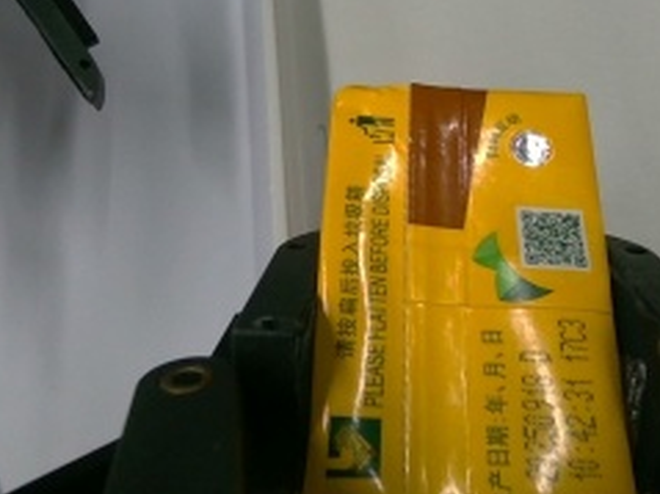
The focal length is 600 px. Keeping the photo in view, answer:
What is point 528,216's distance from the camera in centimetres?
8.4

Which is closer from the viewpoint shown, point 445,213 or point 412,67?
point 445,213

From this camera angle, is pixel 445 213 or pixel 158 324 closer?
pixel 445 213

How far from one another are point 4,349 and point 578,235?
0.237 m

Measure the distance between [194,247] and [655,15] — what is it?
0.737ft

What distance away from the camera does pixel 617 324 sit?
8.0 cm

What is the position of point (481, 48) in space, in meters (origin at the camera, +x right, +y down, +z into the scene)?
(0.067, -0.088, 0.256)

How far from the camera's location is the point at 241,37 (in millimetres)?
278

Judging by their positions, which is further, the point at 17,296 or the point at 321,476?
the point at 17,296

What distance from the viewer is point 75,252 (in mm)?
259

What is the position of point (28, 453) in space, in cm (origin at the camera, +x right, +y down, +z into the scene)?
(-11.0, 7.6, 23.6)

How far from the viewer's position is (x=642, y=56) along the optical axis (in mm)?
245

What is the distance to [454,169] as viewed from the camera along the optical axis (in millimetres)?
88

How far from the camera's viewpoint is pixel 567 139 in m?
0.088

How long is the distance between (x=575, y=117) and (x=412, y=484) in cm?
5.9

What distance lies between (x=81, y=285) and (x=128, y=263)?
20 mm

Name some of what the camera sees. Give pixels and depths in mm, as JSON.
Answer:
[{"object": "yellow cardboard juice carton", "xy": [468, 315], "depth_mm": 80}]

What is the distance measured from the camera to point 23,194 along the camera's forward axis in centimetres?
27.0
